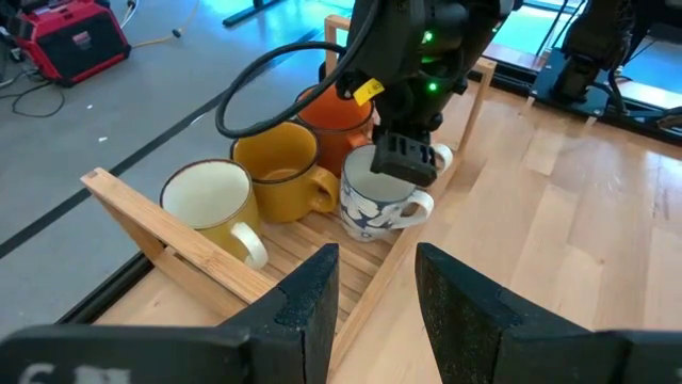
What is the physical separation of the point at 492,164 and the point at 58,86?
9.062ft

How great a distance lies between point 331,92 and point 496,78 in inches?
14.92

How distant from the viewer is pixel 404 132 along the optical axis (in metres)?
0.331

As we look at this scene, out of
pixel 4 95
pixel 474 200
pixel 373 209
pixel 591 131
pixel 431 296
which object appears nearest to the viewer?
pixel 431 296

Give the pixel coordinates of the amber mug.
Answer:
(288, 169)

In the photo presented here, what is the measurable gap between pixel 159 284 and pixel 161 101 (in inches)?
82.10

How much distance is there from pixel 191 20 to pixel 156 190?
1.903 m

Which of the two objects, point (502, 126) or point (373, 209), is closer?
point (373, 209)

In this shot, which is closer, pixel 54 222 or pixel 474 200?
pixel 474 200

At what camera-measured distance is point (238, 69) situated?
2429mm

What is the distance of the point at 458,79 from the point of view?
0.997 feet

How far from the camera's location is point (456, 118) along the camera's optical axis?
2.038ft

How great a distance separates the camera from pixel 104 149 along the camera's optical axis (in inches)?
73.28

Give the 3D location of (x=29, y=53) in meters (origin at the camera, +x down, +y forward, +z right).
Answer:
(-0.855, 2.059, -1.895)

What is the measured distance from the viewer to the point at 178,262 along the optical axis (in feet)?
1.397

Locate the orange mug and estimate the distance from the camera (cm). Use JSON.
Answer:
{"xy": [337, 115], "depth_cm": 52.5}

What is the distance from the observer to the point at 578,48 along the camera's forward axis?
0.565m

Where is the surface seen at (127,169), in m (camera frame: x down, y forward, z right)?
(-0.140, 1.775, -1.124)

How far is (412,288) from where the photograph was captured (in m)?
0.422
